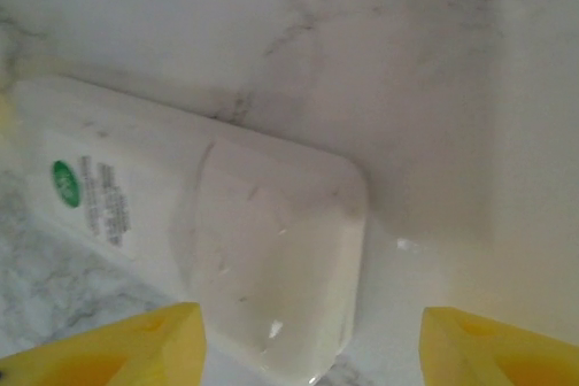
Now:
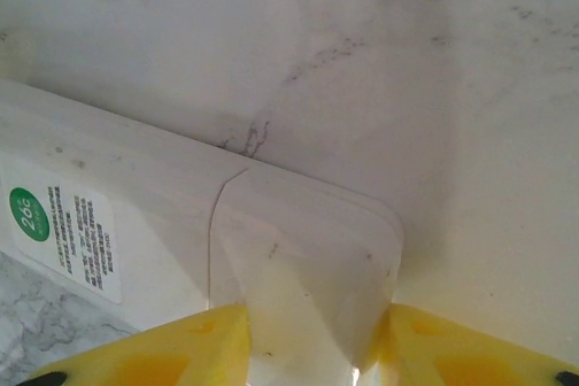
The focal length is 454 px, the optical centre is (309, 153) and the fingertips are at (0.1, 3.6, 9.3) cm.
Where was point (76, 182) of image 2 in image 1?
[100, 150]
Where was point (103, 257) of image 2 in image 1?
[121, 217]
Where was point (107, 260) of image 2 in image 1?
[124, 219]
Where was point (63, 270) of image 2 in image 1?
[91, 233]
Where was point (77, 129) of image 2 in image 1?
[97, 104]
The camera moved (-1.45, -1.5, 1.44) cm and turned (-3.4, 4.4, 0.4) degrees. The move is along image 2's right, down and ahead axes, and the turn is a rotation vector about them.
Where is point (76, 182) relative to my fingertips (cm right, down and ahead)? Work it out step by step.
In image 1: (100, 150)
Lens distortion: small
With the camera's turn undone = (100, 150) rotated by (3.4, -4.4, -0.4) degrees = (55, 124)
Shift in y = 124 − 182 = -58 px
Pixels from centre = 124 − 153 = -29 px
Depth = (focal length × move down − pixels from centre × move ahead) / shift = (454 × (-1.5) − (-29) × 1.44) / (-58) = (-681 − (-41.76)) / (-58) = -639.24 / (-58) = 11.0 cm
Right of the camera = (x − centre x) × depth / focal length = (76 − 309) × 11.0 / 454 = -5.6 cm
Down from the camera = (y − centre y) × depth / focal length = (182 − 153) × 11.0 / 454 = 0.7 cm
From the fingertips = (right, down, depth) − fingertips = (-5.6, 0.7, 11.0) − (0.1, 3.6, 9.3) = (-5.7, -2.9, 1.7) cm
Is that point where the fingertips would close? no
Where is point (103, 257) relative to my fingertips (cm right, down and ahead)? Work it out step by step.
In image 1: (121, 217)
Lens distortion: small
With the camera's turn undone = (121, 217) rotated by (3.4, -4.4, -0.4) degrees = (81, 193)
Shift in y = 193 − 257 = -64 px
Pixels from centre = 193 − 153 = 40 px
Depth = (focal length × move down − pixels from centre × move ahead) / shift = (454 × (-1.5) − 40 × 1.44) / (-64) = (-681 − 57.6) / (-64) = -738.6 / (-64) = 11.5 cm
Right of the camera = (x − centre x) × depth / focal length = (103 − 309) × 11.5 / 454 = -5.2 cm
Down from the camera = (y − centre y) × depth / focal length = (257 − 153) × 11.5 / 454 = 2.6 cm
From the fingertips = (right, down, depth) − fingertips = (-5.2, 2.6, 11.5) − (0.1, 3.6, 9.3) = (-5.3, -1.0, 2.2) cm
Is that point where the fingertips would close? no
